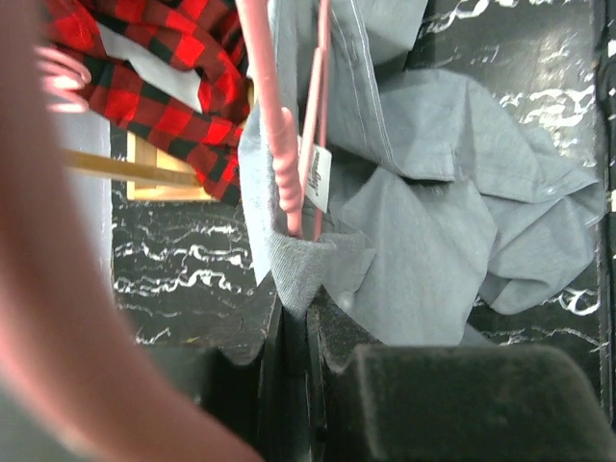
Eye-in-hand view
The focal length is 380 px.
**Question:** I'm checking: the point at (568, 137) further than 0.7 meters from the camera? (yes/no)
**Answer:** No

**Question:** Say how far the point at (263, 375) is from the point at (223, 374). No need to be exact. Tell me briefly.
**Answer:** The point at (223, 374) lies at a distance from the point at (263, 375) of about 0.03 meters.

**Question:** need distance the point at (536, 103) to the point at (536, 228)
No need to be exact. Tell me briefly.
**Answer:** Measured in 3D, the distance from the point at (536, 103) to the point at (536, 228) is 0.14 meters.

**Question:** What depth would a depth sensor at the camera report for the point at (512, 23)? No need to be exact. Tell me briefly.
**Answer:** The distance from the camera to the point at (512, 23) is 0.42 meters.

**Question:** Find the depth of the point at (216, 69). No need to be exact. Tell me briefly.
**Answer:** The point at (216, 69) lies at roughly 0.48 meters from the camera.

